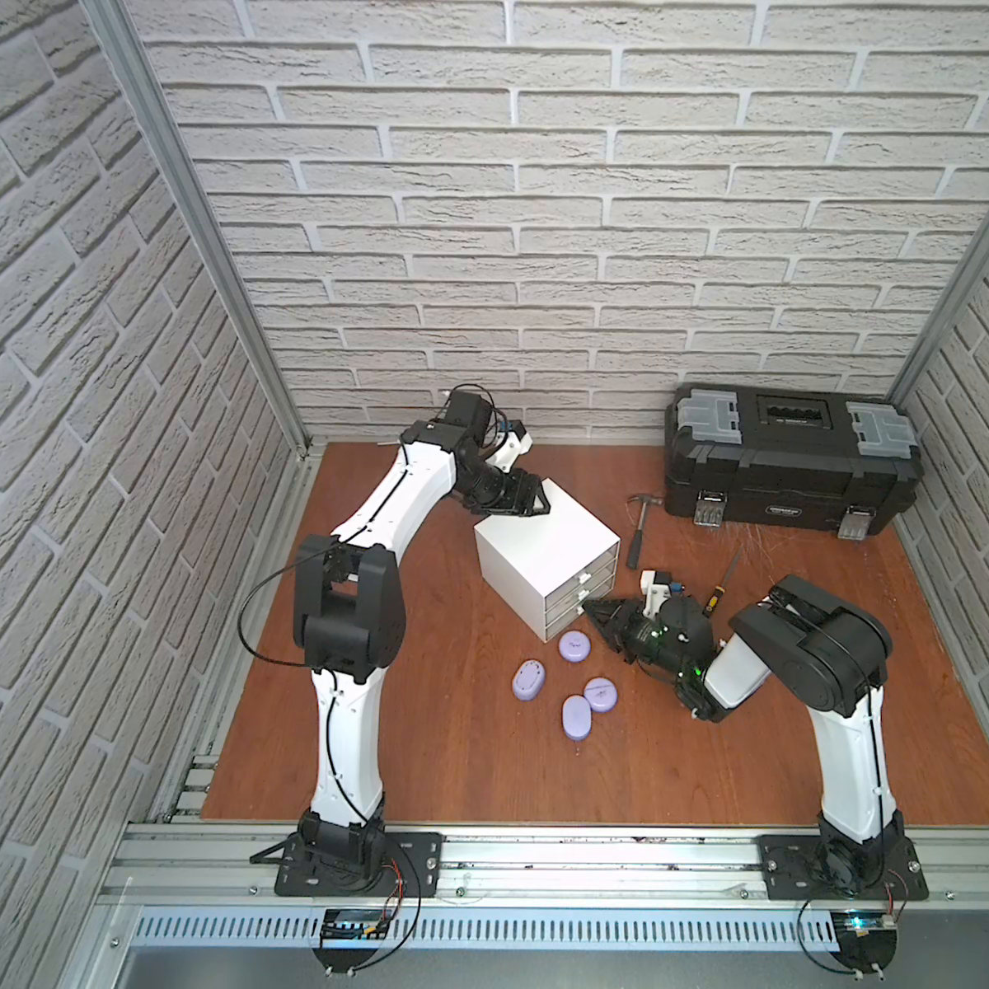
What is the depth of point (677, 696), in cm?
79.8
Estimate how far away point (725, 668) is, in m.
0.71
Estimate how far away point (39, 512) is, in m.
0.63
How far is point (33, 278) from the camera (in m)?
0.61
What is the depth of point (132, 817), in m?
0.79
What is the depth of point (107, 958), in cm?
70.1
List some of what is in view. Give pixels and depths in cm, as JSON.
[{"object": "white drawer cabinet", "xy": [550, 566], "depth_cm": 87.1}, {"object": "steel claw hammer", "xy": [643, 501], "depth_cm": 112.0}, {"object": "aluminium frame rail", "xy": [485, 865], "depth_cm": 76.6}, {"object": "black plastic toolbox", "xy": [843, 464], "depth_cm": 96.6}]
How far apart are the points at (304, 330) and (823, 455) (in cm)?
91.9
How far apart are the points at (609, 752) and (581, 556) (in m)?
0.28
